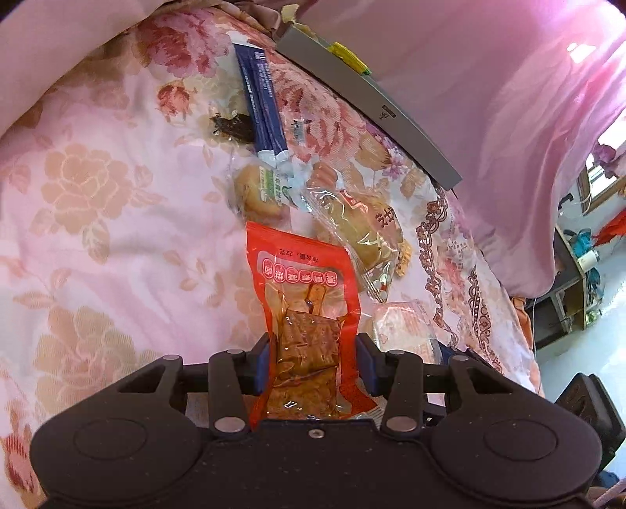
I need the actual distance from the point at (279, 97) to the point at (496, 337), not the on-screen one. 57.7 cm.
Please compare the point at (152, 489) and the point at (496, 337) and say which is nearer to the camera. The point at (152, 489).
If I'm looking through this camera, how far away is the point at (518, 340)? 58.5 cm.
Guess how far the point at (447, 230) is from the lens. 46.1 cm.
